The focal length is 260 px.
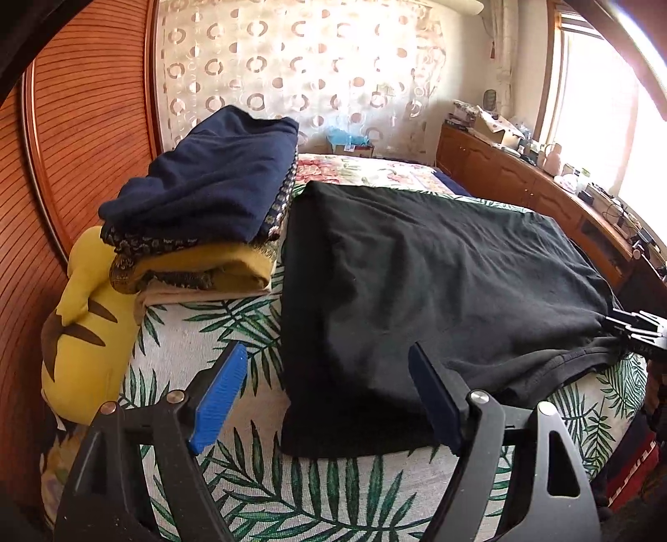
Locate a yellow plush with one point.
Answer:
(83, 333)

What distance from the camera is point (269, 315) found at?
0.198 meters

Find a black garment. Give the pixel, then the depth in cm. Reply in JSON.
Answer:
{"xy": [425, 274], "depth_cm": 21.4}

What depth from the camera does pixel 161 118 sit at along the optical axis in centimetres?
146.4

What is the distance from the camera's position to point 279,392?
153 millimetres

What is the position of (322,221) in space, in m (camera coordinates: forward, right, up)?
(0.261, -0.004, 0.060)

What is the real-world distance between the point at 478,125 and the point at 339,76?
1.123 metres

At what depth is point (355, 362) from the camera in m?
0.152

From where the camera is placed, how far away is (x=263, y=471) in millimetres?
114

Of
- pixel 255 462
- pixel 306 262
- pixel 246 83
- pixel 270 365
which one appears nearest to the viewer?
pixel 255 462

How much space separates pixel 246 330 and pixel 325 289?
0.226ft

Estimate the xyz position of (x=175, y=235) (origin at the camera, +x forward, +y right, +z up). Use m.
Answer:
(0.173, -0.118, 0.035)

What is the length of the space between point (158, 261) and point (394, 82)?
2.186m

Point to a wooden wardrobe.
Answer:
(74, 125)

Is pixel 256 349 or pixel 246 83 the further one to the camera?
pixel 246 83

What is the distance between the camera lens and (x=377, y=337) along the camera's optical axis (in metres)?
0.166

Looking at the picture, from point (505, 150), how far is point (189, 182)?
1.933 m

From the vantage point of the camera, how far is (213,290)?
20.2 cm

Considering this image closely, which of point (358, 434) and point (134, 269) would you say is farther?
point (134, 269)

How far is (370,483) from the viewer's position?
112mm
